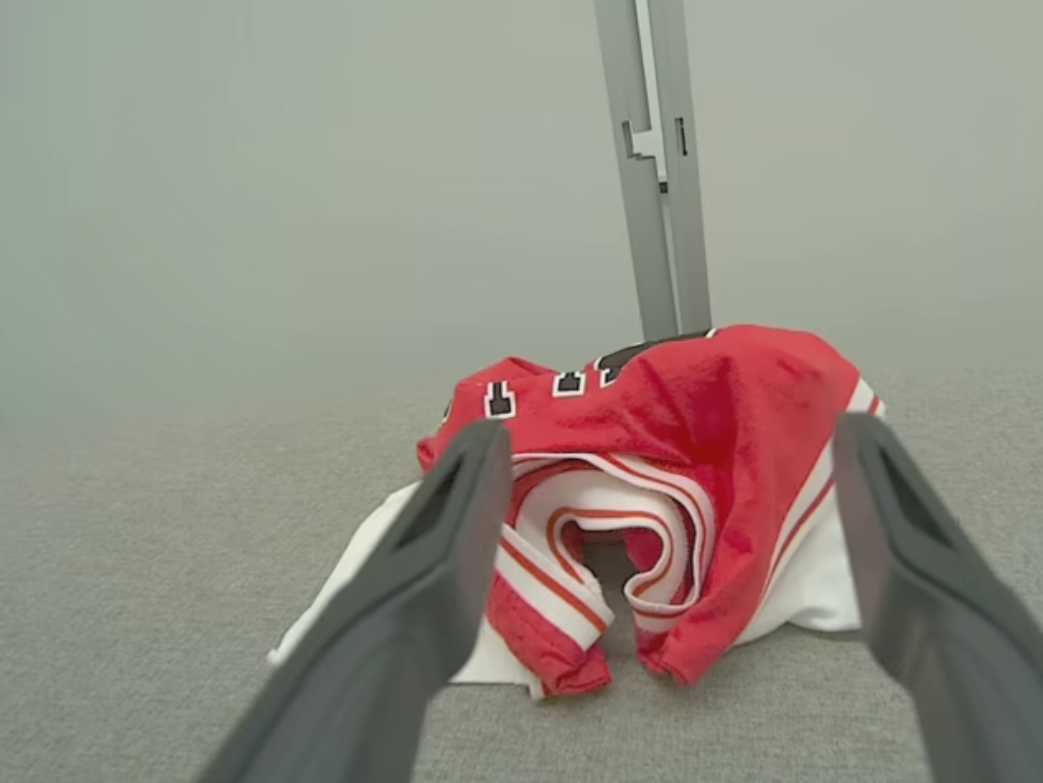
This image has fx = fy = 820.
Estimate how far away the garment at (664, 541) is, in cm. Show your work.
True span ≈ 12.5 cm
Edges: (637, 348), (685, 681)
Apparent span = √((685 − 637)² + (681 − 348)²) = 336 px
Distance = focal length × true span ÷ apparent span = 820 × 12.5 ÷ 336 = 30.5 cm
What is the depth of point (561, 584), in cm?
28.5
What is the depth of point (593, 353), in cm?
89.8
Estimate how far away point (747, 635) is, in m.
0.30
